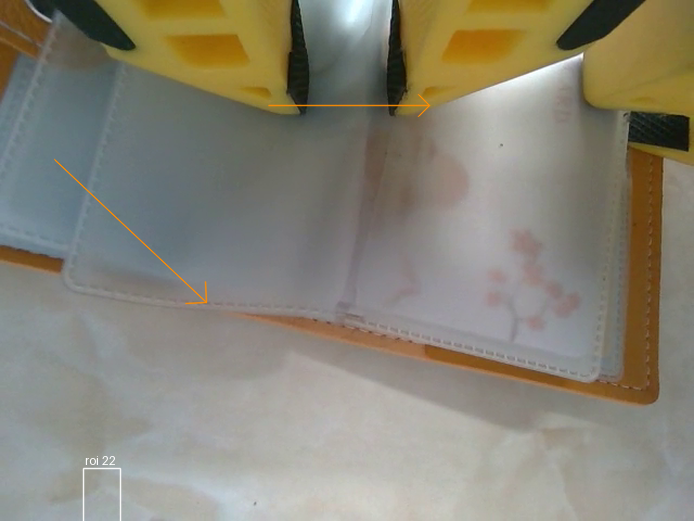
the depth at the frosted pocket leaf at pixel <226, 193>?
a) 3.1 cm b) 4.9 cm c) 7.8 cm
c)
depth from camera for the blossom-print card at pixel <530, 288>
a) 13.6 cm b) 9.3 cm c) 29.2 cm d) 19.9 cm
b)
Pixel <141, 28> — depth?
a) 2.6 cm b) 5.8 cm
b)
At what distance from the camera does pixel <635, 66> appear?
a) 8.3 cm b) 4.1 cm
a)
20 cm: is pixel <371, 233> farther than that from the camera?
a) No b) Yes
a)
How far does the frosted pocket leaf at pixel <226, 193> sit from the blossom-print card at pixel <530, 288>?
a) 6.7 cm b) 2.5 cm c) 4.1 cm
a)
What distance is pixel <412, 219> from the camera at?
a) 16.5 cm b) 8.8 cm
b)
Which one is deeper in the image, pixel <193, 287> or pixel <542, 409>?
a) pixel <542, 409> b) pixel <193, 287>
a)
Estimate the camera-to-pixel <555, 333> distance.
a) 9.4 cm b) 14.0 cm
a)
